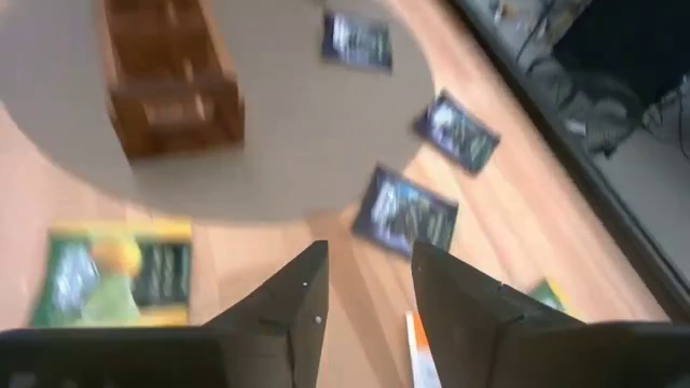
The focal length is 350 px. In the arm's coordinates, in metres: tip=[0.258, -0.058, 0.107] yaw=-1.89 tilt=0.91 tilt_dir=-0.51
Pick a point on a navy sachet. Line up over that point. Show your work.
Navy sachet: at (406, 211)
Spot straight below the gripper: (308, 324)
Error right in the picture ≈ 0.071 m
Error up in the picture ≈ 0.087 m
Picture right, in the arm's axes = (cos(yaw), sin(yaw)) = (cos(-1.89), sin(-1.89)) = (-0.314, -0.949)
Picture up, in the arm's axes = (-sin(yaw), cos(yaw)) = (0.949, -0.314)
Move = error right × picture right + error up × picture up = 0.071 × (-0.314, -0.949) + 0.087 × (0.949, -0.314) = (0.060, -0.095) m
Target = tip + move = (0.258, -0.058) + (0.060, -0.095) = (0.318, -0.153) m
Length of the move = √(0.060² + (-0.095)²) = 0.112 m
Lined up before moving (within 0.02 m)? 0.112 ≥ 0.02, so no
